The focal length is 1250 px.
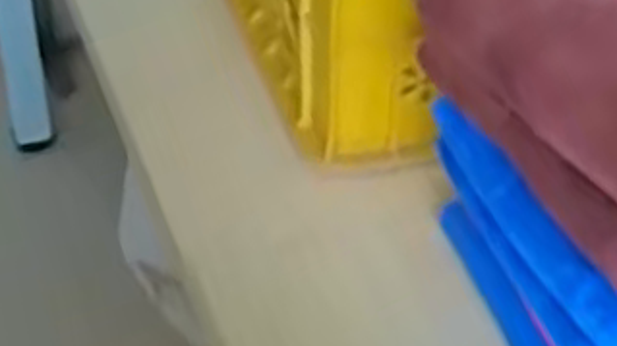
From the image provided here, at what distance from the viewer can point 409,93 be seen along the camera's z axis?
2.303 feet

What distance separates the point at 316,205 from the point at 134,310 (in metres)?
0.958

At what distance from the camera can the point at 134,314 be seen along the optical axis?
5.376 feet

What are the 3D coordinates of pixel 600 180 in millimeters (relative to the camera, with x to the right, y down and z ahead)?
(102, 3, 430)

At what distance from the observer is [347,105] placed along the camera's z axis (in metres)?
0.726

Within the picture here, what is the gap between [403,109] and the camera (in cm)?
71.2

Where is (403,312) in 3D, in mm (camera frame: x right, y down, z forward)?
(59, 87, 777)

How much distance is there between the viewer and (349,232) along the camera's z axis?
73.2cm

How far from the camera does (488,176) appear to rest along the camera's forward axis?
549 millimetres

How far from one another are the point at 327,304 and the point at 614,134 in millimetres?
365

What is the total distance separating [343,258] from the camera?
74.9 cm

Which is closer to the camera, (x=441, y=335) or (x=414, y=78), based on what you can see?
(x=414, y=78)

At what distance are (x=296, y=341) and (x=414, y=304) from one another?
8.1 centimetres

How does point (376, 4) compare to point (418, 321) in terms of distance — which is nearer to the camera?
point (376, 4)

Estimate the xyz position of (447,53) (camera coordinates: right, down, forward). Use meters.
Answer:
(0.063, -0.054, 0.563)

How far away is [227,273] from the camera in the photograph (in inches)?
29.94

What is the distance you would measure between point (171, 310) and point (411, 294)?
2.921ft

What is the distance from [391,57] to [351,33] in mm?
32

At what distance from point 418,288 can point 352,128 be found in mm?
109

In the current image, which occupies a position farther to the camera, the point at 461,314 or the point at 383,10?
the point at 461,314

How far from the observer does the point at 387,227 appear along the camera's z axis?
0.728 m
